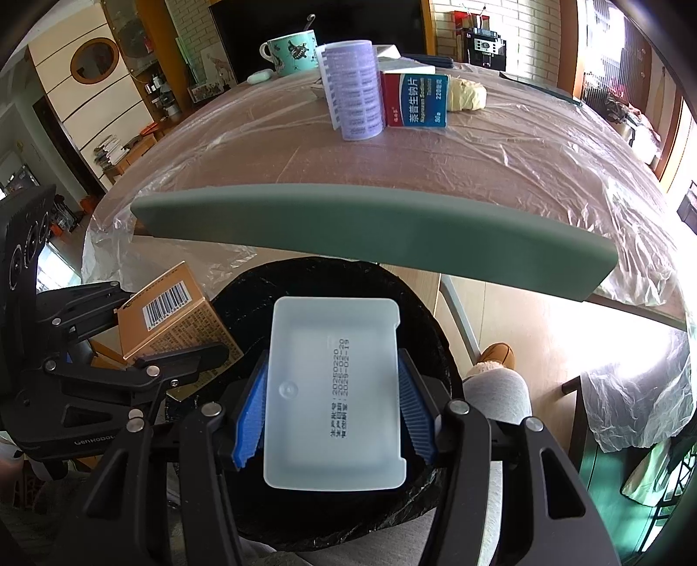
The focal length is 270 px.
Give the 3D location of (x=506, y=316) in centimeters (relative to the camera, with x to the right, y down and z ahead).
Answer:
(63.5, 8.6, 84.5)

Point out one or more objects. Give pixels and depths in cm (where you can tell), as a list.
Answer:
- translucent white plastic tray [334,392]: 9.6 cm
- table [435,165]: 13.4 cm
- perforated roll [353,92]: 13.0 cm
- grey-green bar [369,235]: 11.2 cm
- mug [292,49]

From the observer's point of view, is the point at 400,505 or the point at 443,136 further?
the point at 443,136

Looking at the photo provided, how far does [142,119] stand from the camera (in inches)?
67.75

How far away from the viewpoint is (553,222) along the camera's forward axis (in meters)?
0.077

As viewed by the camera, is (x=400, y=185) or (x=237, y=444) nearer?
(x=237, y=444)

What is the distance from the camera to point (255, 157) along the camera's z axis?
6.90 inches

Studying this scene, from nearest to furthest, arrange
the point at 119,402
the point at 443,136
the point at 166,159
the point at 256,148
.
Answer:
1. the point at 119,402
2. the point at 443,136
3. the point at 256,148
4. the point at 166,159

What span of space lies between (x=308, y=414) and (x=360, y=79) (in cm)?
17.8

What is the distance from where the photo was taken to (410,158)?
14.1cm

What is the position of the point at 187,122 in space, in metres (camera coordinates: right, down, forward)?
(-0.235, -0.271, 0.315)

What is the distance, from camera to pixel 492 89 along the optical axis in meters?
0.208

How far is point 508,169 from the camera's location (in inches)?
4.89

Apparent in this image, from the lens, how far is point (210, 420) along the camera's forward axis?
0.069m

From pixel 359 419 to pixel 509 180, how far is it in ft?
0.474

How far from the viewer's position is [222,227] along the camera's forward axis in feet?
0.458

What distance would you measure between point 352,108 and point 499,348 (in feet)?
2.424

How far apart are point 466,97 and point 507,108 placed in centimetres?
6.8
